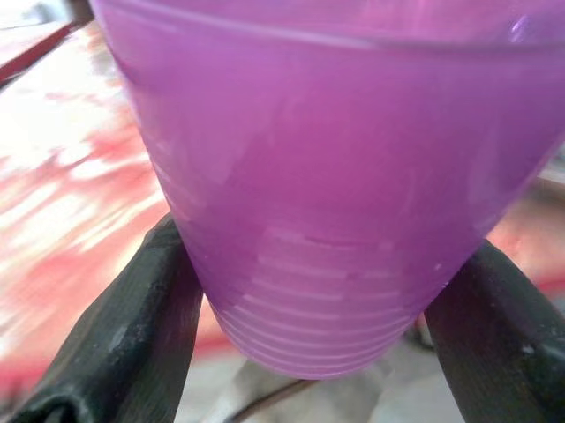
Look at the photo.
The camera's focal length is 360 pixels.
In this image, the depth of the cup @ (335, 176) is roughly 0.050 meters.
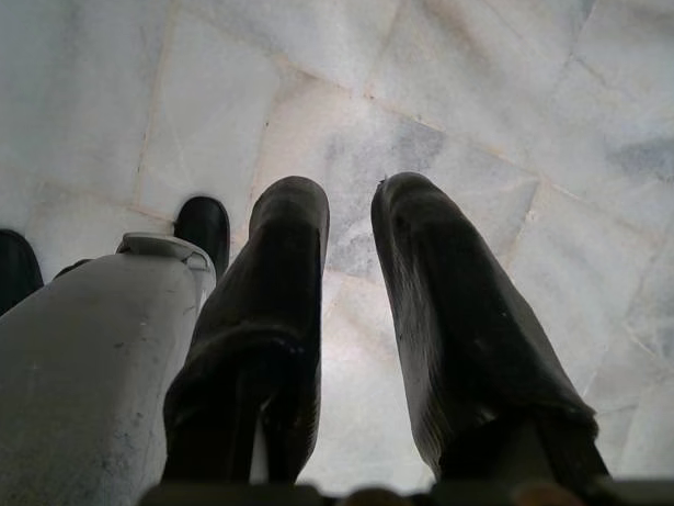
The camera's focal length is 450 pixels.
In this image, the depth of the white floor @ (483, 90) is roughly 0.669 meters.
